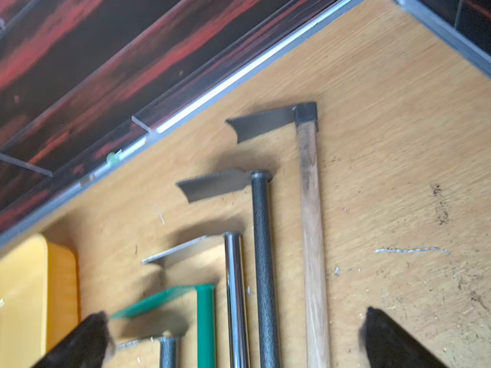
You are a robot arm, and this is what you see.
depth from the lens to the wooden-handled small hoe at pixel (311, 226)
0.317 metres
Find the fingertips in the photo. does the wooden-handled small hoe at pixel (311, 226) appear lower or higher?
Higher
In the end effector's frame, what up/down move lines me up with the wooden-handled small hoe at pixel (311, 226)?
Down: 0.106 metres
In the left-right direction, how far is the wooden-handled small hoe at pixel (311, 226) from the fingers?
Right: 0.095 metres
